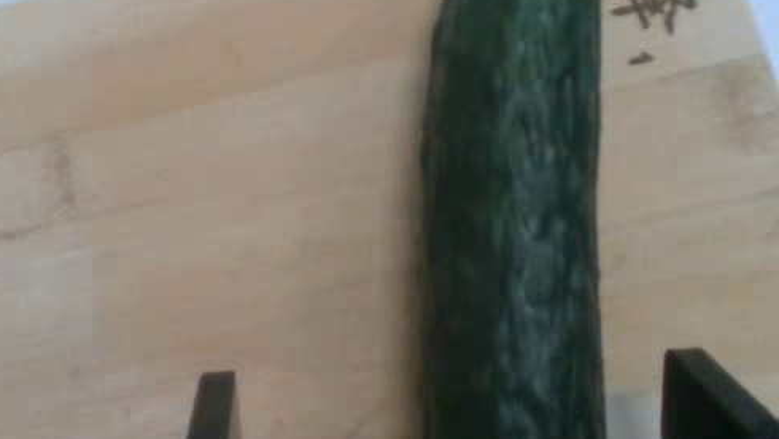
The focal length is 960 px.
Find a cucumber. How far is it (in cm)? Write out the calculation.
Position in the image: (512, 339)
Endpoints: (425, 205), (595, 203)
Size in the image = √((595 − 425)² + (205 − 203)²) = 170 px
Actual size ≈ 3.6 cm
Distance = focal length × actual size / size in the image = 960 × 3.6 / 170 = 20.3 cm
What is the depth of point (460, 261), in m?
0.203
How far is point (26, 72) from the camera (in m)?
0.273
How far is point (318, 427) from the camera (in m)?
0.230
